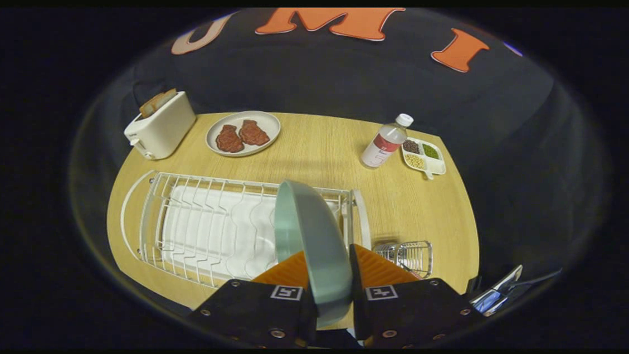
the dish rack at 191,229 distance to camera: 32.2 cm
Distance (the dish rack at 191,229, the green plate at 309,245): 36.3 cm
d(pixel 340,217, pixel 459,278): 41.8 cm
far object the green plate at 309,245 vs pixel 276,130: pixel 276,130
pixel 357,174–pixel 395,192 distance: 11.0 cm
